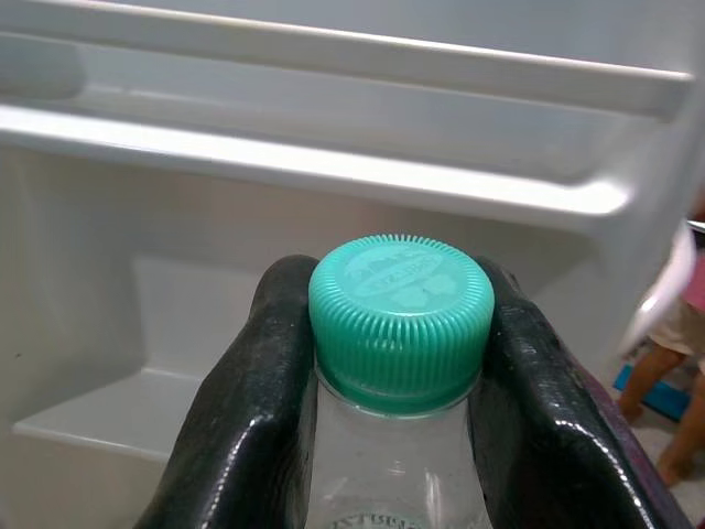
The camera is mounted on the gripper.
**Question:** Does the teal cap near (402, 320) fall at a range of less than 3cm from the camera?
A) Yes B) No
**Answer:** B

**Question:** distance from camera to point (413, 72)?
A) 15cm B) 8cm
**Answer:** A

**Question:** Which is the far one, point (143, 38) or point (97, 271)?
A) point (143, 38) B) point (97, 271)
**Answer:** B

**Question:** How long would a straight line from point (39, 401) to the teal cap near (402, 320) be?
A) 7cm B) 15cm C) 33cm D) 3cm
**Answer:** C

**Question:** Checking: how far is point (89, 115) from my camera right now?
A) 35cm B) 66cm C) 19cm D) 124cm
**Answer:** C

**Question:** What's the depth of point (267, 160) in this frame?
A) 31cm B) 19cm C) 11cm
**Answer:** B

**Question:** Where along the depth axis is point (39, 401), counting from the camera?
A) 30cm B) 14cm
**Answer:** A

